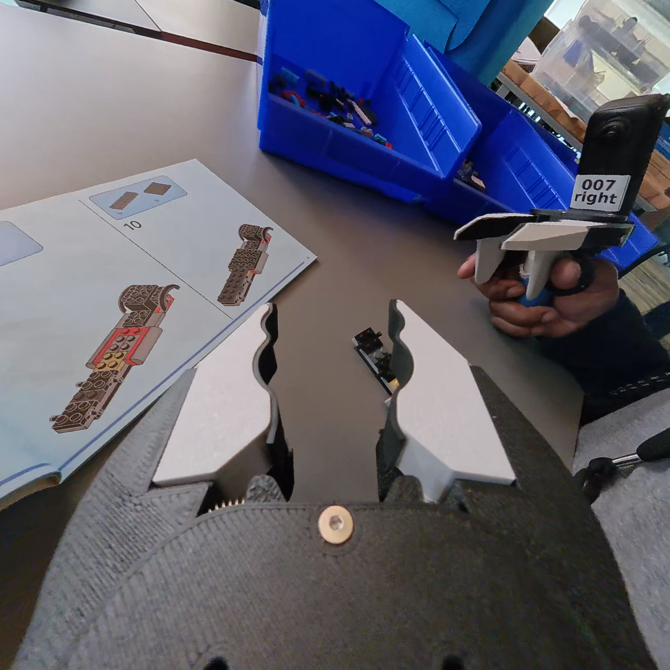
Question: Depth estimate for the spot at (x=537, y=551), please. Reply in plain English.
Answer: About 5.0cm.

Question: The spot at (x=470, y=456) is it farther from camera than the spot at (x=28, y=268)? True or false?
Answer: false

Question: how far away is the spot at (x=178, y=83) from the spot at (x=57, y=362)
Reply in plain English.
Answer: Around 29.4cm, point to point.

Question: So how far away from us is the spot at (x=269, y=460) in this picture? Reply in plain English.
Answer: About 7.3cm.

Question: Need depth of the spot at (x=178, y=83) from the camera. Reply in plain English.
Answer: Approximately 27.0cm.

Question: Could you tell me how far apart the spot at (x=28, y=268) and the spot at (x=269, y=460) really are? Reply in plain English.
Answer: ~16.2cm

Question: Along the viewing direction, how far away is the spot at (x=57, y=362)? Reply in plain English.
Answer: The spot at (x=57, y=362) sits about 12.4cm away.

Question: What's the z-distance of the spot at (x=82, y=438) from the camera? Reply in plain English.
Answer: It's about 11.5cm away.

